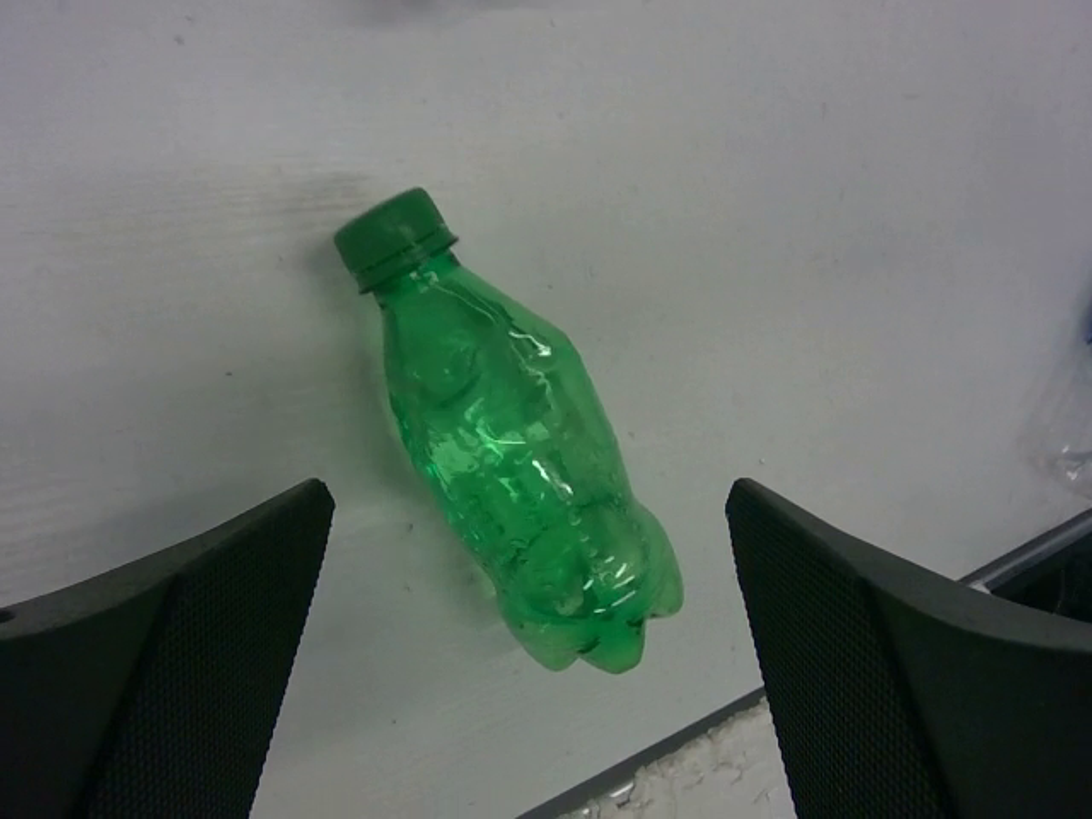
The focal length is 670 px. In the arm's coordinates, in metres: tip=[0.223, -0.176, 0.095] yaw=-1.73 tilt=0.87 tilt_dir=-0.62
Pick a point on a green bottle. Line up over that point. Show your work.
Green bottle: at (504, 461)
Spot straight below the gripper: (436, 480)
Offset right in the image ~ 0.016 m
Offset up in the image ~ 0.007 m
Image right, in the arm's axes = (cos(yaw), sin(yaw)) = (cos(-1.73), sin(-1.73)) = (-0.159, -0.987)
Image up, in the arm's axes = (-sin(yaw), cos(yaw)) = (0.987, -0.159)
Move = offset right * image right + offset up * image up = 0.016 * (-0.159, -0.987) + 0.007 * (0.987, -0.159) = (0.004, -0.017) m
New position = tip + move = (0.223, -0.176) + (0.004, -0.017) = (0.227, -0.193) m
Distance to move = sqrt(0.004**2 + (-0.017)**2) = 0.017 m
Lined up to begin with (within 0.02 m)? 0.017 < 0.02, so yes
